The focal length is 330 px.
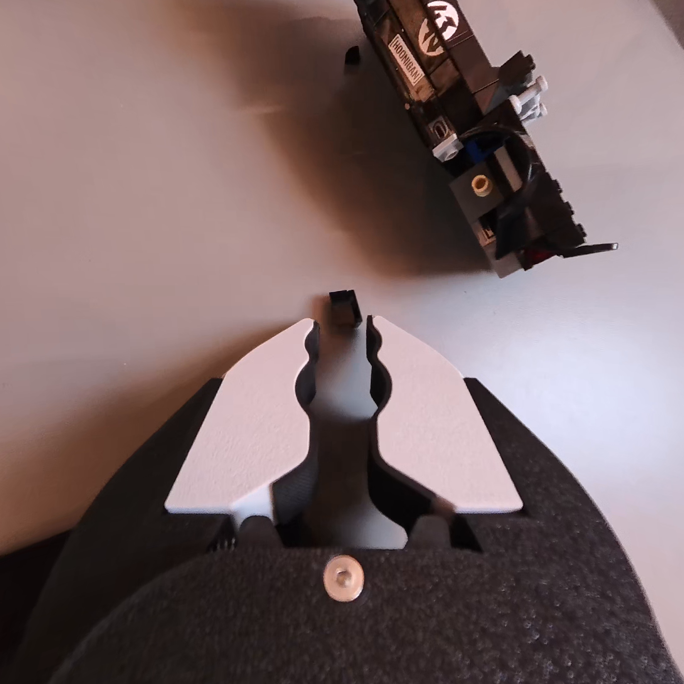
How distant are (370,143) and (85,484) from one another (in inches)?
7.82

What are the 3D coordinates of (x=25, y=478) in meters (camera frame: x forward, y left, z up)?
(0.132, 0.124, -0.054)

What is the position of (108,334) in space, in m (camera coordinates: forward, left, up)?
(0.144, 0.100, 0.003)

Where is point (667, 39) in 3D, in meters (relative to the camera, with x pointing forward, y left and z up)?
(0.197, -0.193, 0.179)

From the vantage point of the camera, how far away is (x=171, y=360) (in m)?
0.145

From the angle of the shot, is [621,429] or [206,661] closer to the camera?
[206,661]

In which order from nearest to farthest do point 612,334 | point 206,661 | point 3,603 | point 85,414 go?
point 206,661
point 3,603
point 85,414
point 612,334

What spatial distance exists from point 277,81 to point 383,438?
0.186 m

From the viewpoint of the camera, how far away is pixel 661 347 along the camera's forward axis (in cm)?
16.5

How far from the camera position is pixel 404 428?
3.11 inches

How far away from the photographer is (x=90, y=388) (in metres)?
0.140

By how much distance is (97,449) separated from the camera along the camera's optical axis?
5.36 inches

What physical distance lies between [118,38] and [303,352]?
0.192 m

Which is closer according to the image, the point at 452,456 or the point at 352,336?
the point at 452,456

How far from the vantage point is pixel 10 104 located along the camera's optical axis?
6.16 inches

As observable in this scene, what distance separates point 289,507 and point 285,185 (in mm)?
144

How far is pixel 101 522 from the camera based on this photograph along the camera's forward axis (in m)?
0.060

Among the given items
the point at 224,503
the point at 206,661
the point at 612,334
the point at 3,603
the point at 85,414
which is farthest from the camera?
the point at 612,334

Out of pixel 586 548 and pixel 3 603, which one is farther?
pixel 3 603

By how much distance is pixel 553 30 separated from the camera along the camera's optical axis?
0.191 meters

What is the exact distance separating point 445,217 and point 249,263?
9.8 centimetres

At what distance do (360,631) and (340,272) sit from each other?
0.439ft

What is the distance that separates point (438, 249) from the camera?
16.4 cm
